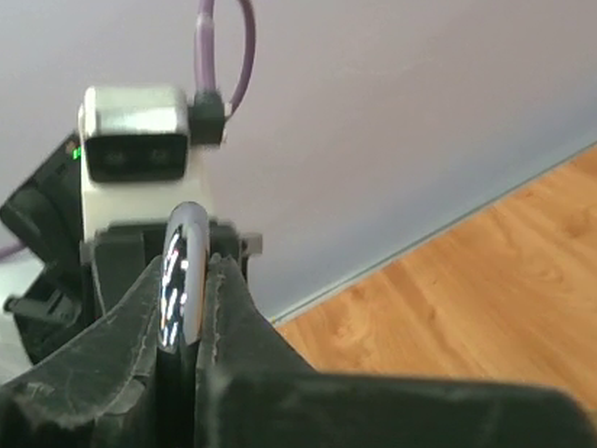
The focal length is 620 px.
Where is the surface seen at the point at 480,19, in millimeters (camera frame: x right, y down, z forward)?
(212, -242, 760)

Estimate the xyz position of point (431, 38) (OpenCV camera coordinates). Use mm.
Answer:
(154, -221, 756)

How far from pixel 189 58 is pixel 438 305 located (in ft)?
1.260

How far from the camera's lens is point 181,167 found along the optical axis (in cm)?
26.2

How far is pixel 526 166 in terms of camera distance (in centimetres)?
86.0

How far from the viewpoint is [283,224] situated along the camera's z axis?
81.5 centimetres

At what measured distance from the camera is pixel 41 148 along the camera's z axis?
0.697 metres

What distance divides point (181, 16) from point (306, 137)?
0.209 metres

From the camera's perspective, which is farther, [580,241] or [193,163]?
[580,241]

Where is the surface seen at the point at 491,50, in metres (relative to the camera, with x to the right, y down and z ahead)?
(0.230, -0.211, 0.780)

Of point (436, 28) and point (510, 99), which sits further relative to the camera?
point (510, 99)

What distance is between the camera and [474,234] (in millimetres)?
746

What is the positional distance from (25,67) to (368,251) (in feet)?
1.624

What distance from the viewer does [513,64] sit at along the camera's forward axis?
79.4cm

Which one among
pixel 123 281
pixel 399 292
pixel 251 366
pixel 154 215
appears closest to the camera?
pixel 251 366

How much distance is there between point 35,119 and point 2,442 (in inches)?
28.46

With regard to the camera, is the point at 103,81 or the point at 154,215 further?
the point at 103,81

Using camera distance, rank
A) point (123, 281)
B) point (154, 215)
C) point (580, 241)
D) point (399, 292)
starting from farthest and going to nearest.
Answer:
point (399, 292) → point (580, 241) → point (154, 215) → point (123, 281)

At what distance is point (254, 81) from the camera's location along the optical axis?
72.7cm

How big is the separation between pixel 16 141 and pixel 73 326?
0.420 metres

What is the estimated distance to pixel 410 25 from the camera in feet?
2.437

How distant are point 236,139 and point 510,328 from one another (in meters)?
0.363

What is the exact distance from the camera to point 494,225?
0.743 m
